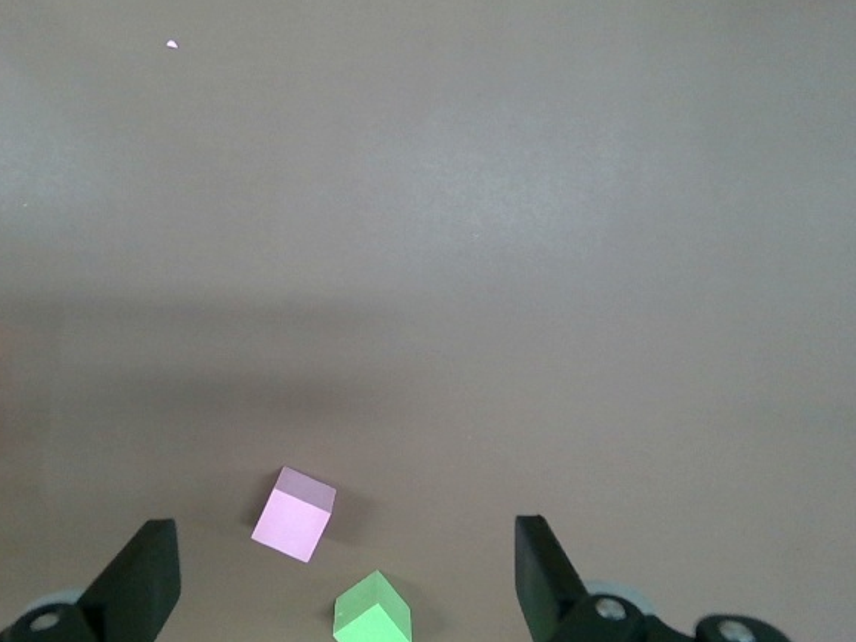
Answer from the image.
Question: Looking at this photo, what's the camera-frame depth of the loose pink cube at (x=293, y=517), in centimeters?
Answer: approx. 57.1 centimeters

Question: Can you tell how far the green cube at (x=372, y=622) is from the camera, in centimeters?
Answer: approx. 58.7 centimeters

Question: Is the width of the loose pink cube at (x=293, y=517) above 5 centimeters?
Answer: yep

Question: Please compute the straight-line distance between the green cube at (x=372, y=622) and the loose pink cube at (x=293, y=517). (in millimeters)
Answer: approx. 140 millimeters

